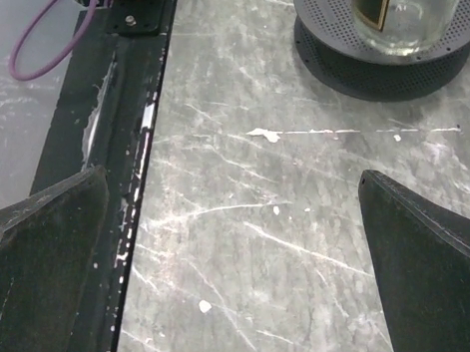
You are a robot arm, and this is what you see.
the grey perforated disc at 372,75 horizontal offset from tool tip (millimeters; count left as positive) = -140
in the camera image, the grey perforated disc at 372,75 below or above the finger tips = above
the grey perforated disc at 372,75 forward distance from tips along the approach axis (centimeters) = 26.2
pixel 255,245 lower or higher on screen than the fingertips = lower
